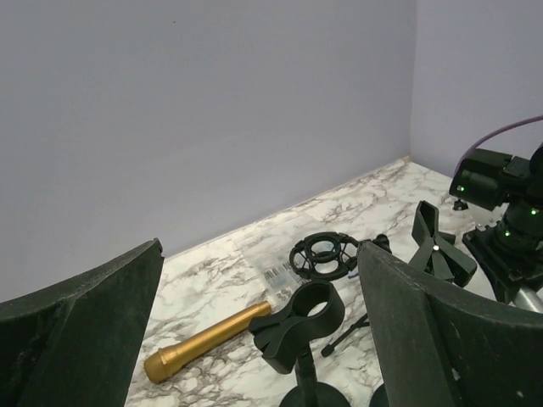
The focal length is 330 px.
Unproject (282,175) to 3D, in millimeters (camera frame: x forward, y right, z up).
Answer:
(883, 22, 86)

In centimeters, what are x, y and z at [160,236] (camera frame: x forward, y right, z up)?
(79.5, -27.1, -6.8)

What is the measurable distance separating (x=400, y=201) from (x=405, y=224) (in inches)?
3.94

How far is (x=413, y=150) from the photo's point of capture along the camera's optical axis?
1.056 m

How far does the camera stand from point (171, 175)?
74.4 cm

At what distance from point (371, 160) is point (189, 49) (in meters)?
0.610

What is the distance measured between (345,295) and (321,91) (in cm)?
49.9

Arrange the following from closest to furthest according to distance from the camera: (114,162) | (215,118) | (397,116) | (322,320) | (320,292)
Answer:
(322,320) < (320,292) < (114,162) < (215,118) < (397,116)

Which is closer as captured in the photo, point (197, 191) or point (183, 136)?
point (183, 136)

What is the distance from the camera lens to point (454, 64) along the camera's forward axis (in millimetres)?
833

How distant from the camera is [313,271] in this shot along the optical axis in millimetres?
465

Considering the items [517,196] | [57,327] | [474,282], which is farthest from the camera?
[474,282]

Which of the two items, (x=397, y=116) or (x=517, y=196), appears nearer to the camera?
(x=517, y=196)

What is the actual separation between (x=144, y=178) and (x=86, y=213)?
0.139 metres

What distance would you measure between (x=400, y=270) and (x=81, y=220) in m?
0.741

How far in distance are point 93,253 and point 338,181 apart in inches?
26.29

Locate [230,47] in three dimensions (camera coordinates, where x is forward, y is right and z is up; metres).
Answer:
(0.684, -0.090, 0.333)

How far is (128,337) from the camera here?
0.113 m

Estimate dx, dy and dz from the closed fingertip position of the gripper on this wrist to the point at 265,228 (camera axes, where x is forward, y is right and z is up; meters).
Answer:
(0.711, -0.014, -0.035)

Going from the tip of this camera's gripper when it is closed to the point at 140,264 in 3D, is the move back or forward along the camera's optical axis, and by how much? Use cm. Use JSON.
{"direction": "back", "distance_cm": 2.6}

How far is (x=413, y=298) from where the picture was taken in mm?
87

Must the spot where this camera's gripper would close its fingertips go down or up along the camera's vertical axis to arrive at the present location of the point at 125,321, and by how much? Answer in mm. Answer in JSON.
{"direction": "down", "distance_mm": 20}

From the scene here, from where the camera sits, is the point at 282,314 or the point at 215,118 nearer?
the point at 282,314

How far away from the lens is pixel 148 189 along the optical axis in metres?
0.733

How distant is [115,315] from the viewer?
0.104m

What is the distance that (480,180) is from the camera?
422mm

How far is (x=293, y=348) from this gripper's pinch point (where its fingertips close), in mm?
214
